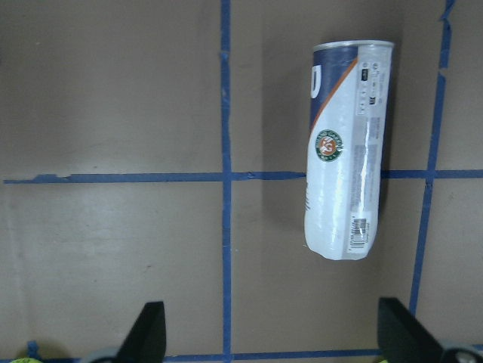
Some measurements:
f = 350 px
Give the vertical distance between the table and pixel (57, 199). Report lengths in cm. 0 centimetres
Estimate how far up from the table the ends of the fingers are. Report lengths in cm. 25 centimetres
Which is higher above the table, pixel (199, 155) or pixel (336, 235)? Pixel (336, 235)
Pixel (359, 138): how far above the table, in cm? 7 centimetres
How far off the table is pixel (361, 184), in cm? 7 centimetres
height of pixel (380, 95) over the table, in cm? 7 centimetres
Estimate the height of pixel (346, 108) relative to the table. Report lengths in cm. 7 centimetres
